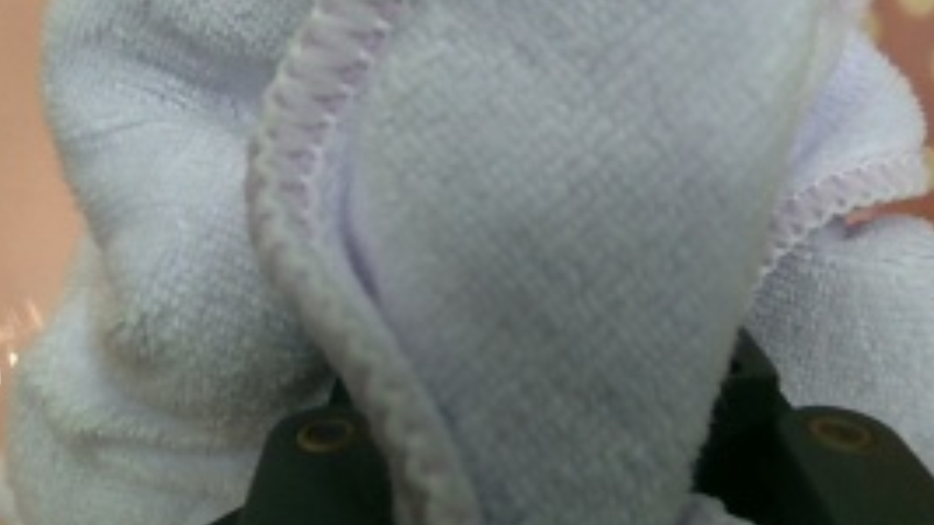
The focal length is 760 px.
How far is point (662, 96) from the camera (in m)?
0.064
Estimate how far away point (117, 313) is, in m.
0.087
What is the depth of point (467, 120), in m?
0.067
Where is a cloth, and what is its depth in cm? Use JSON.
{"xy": [522, 36], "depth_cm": 6.5}
